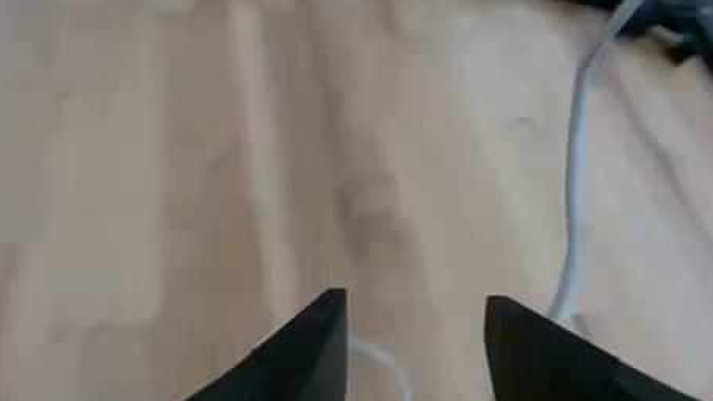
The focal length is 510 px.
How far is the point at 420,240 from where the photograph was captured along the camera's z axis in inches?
11.17

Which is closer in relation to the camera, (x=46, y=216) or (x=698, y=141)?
(x=46, y=216)

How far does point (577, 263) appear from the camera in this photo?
319mm

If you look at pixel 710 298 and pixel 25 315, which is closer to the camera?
pixel 25 315

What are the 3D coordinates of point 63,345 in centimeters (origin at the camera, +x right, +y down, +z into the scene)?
(-11.2, 5.6, 19.3)

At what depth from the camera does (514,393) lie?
8.6cm

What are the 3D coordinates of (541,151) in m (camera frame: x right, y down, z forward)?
(0.135, -0.036, 0.368)

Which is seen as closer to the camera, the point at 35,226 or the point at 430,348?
the point at 35,226

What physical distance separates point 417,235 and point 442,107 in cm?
11.3

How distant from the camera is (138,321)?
0.681ft

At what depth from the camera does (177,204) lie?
0.798 ft

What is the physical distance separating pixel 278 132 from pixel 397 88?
100 mm

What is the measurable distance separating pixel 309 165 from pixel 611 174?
0.245 metres

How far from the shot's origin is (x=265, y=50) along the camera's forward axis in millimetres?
321

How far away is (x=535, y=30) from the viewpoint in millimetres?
463

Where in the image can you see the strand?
(405, 400)

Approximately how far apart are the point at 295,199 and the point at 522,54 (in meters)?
0.270

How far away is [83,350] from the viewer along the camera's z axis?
195mm
